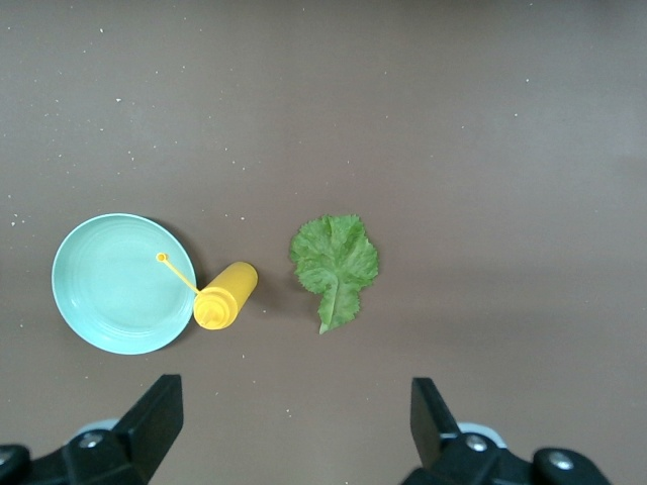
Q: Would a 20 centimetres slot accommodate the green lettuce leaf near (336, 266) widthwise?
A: yes
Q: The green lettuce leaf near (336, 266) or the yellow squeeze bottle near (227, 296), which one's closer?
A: the yellow squeeze bottle
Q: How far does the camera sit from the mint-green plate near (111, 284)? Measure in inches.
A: 21.7 inches
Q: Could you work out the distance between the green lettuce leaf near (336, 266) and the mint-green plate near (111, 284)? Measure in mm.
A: 318 millimetres
